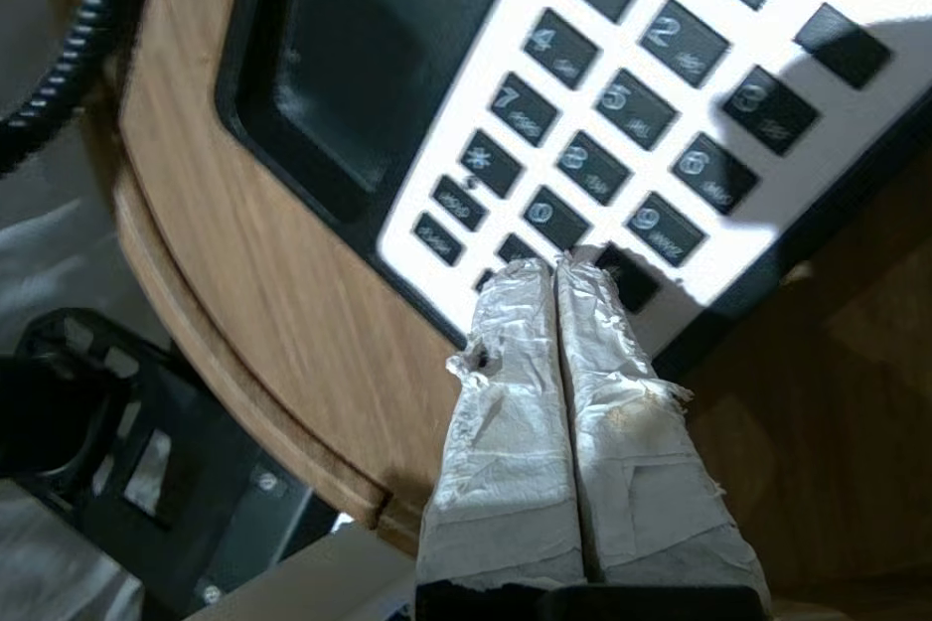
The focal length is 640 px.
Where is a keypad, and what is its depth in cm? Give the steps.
Pixel: (636, 110)
Edge pixels: (608, 87), (663, 132)
Apparent span = √((663 - 608)² + (132 - 87)²) = 71 px
Actual span ≈ 1.4 cm
Distance from the camera = focal length · actual span / apparent span = 640 · 1.4 / 71 = 12.6 cm
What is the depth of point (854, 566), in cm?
16.9
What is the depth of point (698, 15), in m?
0.112
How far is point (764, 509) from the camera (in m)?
0.176
